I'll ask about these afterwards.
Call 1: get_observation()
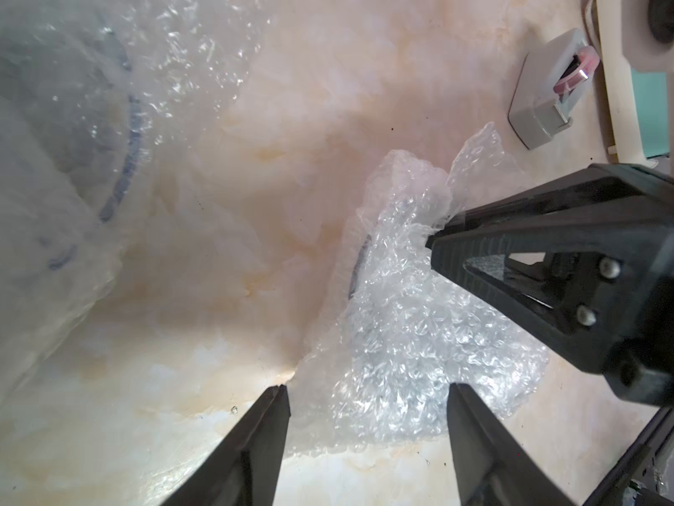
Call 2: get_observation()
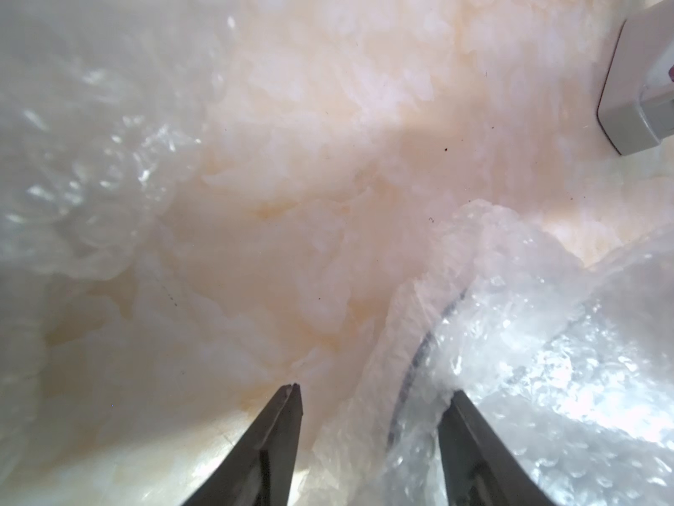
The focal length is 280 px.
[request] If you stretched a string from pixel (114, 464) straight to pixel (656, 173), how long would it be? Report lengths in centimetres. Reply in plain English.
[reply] They're about 42.5 centimeters apart.
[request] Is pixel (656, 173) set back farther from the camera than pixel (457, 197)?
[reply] yes
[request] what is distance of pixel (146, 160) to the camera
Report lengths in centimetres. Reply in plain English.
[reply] 10.5 centimeters.
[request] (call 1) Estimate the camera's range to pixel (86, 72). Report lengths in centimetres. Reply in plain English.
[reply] I'd say 8.9 centimeters.
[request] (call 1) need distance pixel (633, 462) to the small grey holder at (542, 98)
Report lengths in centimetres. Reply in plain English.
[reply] Estimated: 46.5 centimeters.
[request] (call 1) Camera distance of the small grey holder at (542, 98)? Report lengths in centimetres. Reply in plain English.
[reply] Depth: 25.9 centimeters.
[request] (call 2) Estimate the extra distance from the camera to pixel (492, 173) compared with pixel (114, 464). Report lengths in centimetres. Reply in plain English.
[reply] Approximately 5.9 centimeters.
